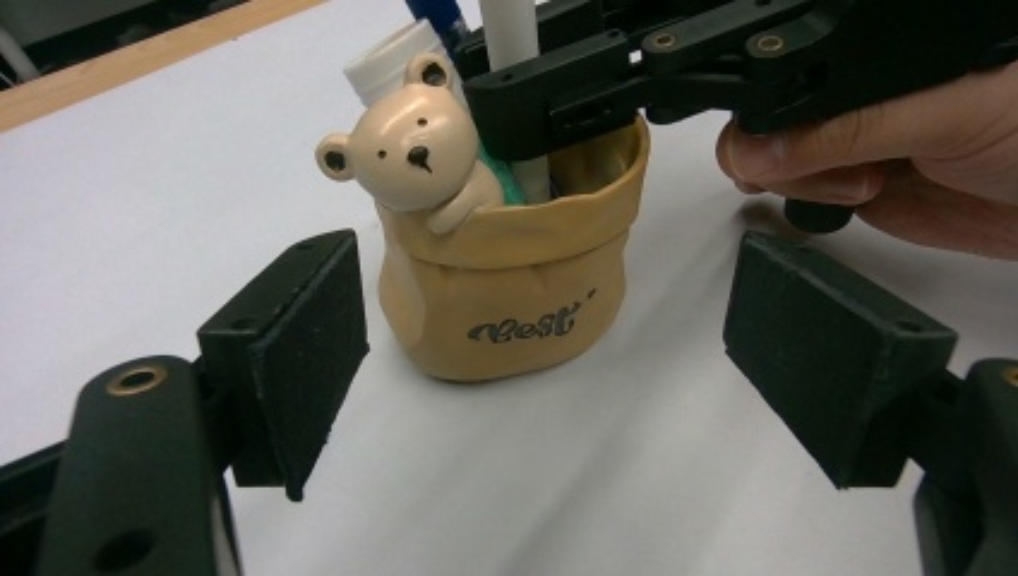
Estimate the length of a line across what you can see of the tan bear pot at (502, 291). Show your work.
True span ~ 8.1 cm
Edge pixels: (384, 312), (628, 231)
Span in the image = sqrt((628 - 384)**2 + (312 - 231)**2) = 257 px
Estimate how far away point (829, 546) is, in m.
0.147
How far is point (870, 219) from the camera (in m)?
0.189
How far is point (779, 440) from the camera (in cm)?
16.7
